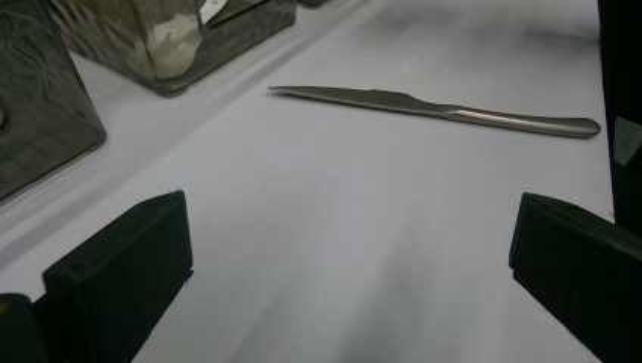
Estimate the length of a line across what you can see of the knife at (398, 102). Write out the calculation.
Physical span ≈ 22.6 cm
Endpoints: (276, 86), (599, 130)
Span in the image = √((599 − 276)² + (130 − 86)²) = 326 px
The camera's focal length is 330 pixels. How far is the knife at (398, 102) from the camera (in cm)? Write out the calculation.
Distance = focal length × physical span ÷ span in the image = 330 × 22.6 ÷ 326 = 22.9 cm
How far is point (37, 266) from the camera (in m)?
0.134
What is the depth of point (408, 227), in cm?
16.7
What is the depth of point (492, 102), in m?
0.250
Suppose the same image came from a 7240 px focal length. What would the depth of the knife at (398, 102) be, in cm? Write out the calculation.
Distance = focal length × physical span ÷ span in the image = 7240 × 22.6 ÷ 326 = 501.9 cm
